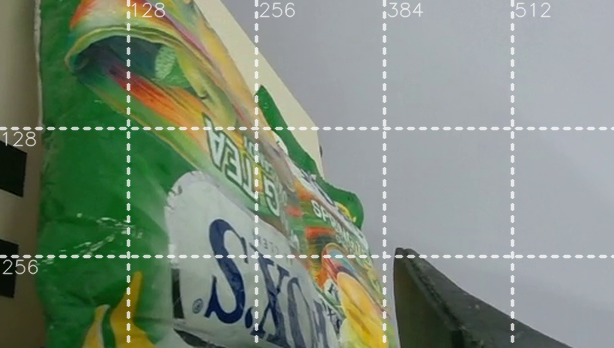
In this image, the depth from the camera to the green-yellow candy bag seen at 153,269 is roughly 3.0 inches.
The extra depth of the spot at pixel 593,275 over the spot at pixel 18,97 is 18.6 inches.
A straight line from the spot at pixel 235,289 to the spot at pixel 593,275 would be 24.7 inches long.
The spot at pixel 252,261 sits 4.0 inches from the camera.
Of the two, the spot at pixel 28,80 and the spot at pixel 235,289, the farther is the spot at pixel 28,80.
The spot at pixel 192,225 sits 3.5 inches from the camera.
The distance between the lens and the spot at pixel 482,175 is 20.0 inches.
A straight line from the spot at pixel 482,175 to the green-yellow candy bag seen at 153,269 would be 18.7 inches long.
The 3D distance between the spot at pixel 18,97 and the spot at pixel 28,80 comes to 0.3 inches.
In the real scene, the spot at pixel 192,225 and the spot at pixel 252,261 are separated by 0.7 inches, point to point.
